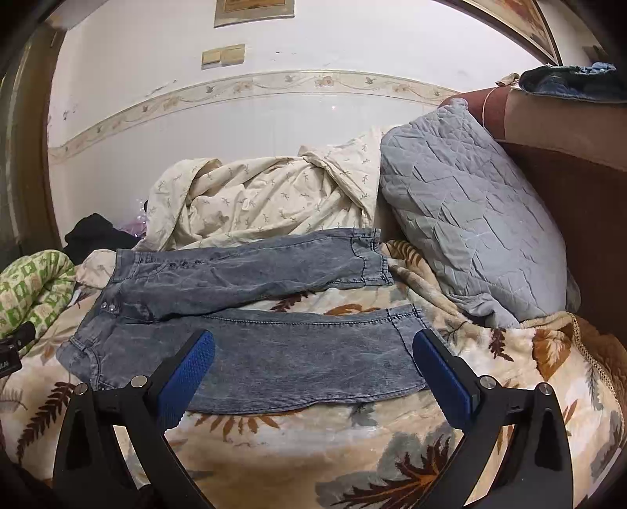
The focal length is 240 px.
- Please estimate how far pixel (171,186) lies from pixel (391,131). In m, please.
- approximately 0.595 m
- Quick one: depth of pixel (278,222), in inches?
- approximately 21.1 in
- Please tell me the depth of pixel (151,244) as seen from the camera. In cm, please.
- approximately 49.1 cm
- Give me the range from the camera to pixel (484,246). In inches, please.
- approximately 13.5 in
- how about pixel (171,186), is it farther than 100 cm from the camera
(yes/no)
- no
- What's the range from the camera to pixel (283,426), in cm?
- approximately 19.9 cm
